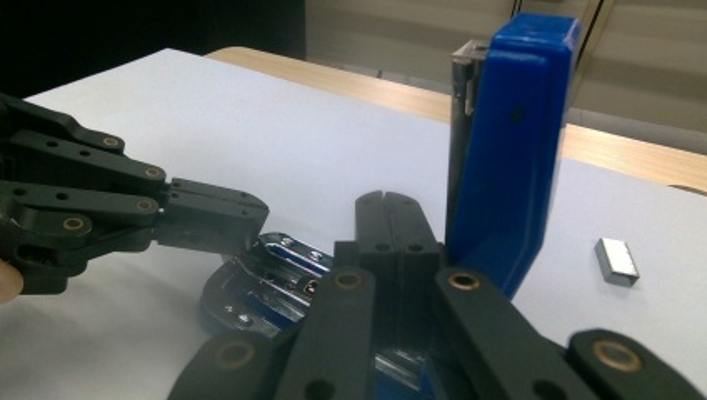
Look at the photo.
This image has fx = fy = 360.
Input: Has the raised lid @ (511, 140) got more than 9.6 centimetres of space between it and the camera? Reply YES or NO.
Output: NO
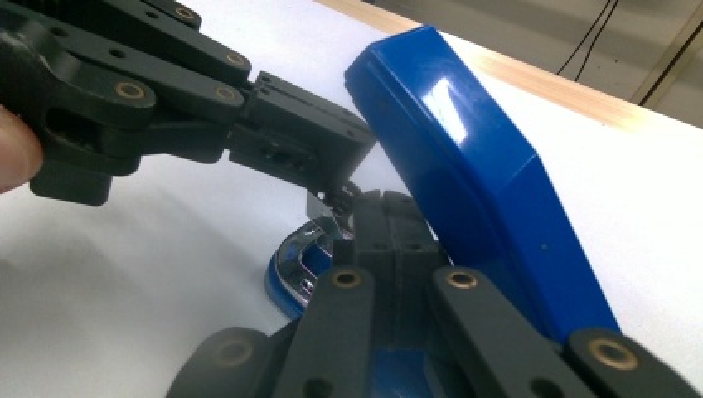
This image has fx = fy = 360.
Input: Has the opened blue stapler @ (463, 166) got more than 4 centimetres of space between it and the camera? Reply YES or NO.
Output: YES
